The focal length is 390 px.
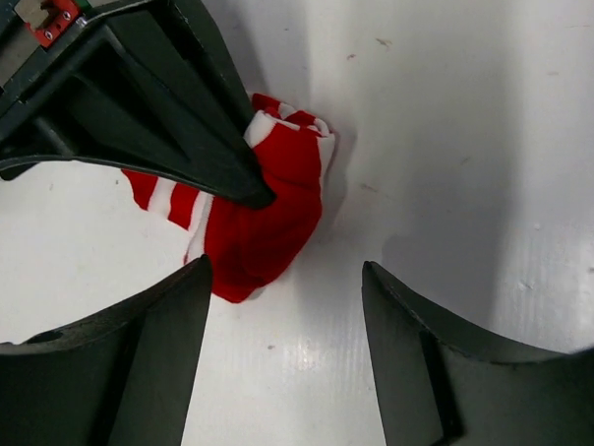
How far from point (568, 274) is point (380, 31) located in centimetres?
11.6

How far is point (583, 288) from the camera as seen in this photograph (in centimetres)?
12.8

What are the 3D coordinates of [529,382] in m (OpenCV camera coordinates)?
(0.028, 0.019, 0.045)

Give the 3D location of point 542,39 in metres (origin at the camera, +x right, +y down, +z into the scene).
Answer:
(0.084, -0.062, 0.129)

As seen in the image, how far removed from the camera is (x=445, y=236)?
0.149 m

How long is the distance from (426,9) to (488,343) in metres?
0.129

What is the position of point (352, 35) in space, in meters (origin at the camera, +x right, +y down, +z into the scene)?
(0.023, -0.079, 0.161)

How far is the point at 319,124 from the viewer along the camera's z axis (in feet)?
0.532

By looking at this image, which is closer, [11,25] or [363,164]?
[11,25]

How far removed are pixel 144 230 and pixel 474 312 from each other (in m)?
0.186

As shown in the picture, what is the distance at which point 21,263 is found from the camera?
31.0 cm

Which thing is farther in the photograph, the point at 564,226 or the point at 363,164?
the point at 363,164

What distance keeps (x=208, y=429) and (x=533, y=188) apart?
0.675 feet

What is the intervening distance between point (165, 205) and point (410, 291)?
139 millimetres

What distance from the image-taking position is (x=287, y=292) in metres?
0.187

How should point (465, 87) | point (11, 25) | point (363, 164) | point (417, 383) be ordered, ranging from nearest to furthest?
point (417, 383) → point (11, 25) → point (465, 87) → point (363, 164)

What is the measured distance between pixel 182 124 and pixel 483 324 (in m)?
0.133

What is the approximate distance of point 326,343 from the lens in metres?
0.179

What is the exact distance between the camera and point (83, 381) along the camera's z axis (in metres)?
0.063

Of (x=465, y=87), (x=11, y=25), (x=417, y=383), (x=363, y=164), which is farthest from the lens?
(x=363, y=164)

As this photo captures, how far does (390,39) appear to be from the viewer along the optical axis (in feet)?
0.505

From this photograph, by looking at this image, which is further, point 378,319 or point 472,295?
point 472,295

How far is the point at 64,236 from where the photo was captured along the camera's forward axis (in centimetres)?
27.6
